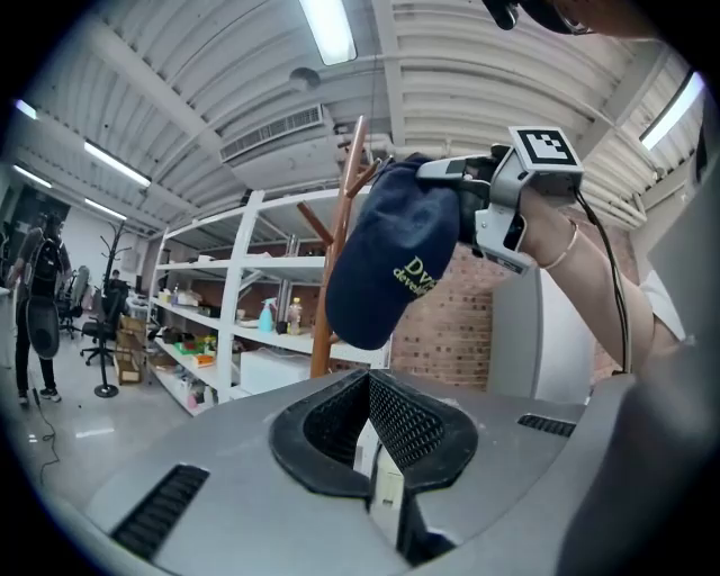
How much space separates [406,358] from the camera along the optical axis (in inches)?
49.63

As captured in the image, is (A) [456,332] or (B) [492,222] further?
(A) [456,332]

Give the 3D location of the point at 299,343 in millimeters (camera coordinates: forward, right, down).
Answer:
(755, -301, 273)

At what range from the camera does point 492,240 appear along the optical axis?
141 mm

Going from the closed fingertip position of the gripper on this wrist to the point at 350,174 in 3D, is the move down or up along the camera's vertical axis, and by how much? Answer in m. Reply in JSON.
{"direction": "up", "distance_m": 0.291}

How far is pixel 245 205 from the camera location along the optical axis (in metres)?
1.168

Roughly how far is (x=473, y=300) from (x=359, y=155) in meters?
1.348

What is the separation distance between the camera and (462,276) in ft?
4.278

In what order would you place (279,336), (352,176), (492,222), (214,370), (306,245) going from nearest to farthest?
(492,222) → (352,176) → (279,336) → (214,370) → (306,245)

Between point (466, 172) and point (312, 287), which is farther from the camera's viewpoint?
point (312, 287)

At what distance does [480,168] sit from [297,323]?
950 millimetres

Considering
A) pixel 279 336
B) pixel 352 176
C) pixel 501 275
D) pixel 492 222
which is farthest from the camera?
pixel 501 275

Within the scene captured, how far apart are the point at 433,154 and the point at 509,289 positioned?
1.177 metres

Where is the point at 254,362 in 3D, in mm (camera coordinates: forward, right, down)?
(847, -634, 449)

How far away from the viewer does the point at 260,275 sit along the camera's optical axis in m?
1.180

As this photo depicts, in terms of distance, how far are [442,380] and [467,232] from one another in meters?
1.379

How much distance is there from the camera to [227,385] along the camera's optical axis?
835 millimetres

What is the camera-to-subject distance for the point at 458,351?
119.7 centimetres

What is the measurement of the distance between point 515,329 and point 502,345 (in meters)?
0.184

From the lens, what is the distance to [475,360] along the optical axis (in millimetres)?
1153

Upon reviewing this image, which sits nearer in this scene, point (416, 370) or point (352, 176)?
point (352, 176)

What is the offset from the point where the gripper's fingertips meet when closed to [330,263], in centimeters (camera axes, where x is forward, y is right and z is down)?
(18.0, -6.6, -9.2)

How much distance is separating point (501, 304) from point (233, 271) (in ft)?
6.026

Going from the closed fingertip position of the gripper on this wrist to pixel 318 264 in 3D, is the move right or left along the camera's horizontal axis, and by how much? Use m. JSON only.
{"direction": "left", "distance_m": 0.229}

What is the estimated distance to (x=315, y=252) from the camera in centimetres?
120.6

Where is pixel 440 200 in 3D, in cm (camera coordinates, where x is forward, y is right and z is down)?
(17.0, 8.6, -9.6)

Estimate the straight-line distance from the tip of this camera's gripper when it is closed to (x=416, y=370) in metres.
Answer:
1.339
